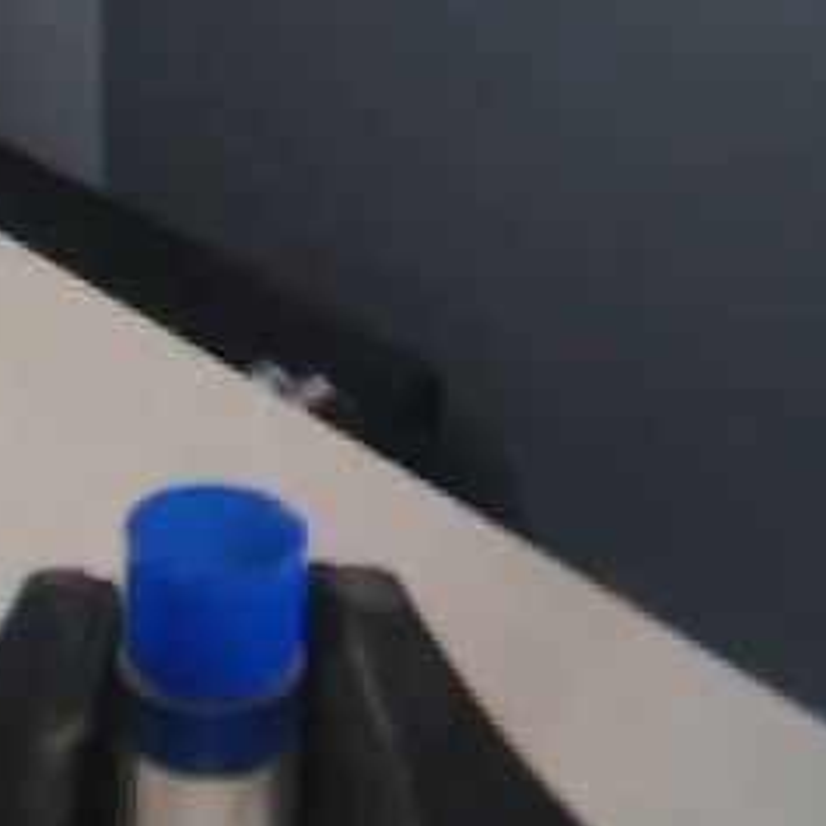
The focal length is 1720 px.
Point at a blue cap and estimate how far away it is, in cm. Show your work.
Position in the image: (218, 551)
Edge pixels: (217, 488), (217, 701)
Span in the image = 701 - 488 = 213 px
True span: about 1.4 cm
Distance = focal length * true span / span in the image = 1720 * 1.4 / 213 = 11.3 cm
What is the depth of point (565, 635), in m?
0.479
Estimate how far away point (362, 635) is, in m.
0.104
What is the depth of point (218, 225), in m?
1.078
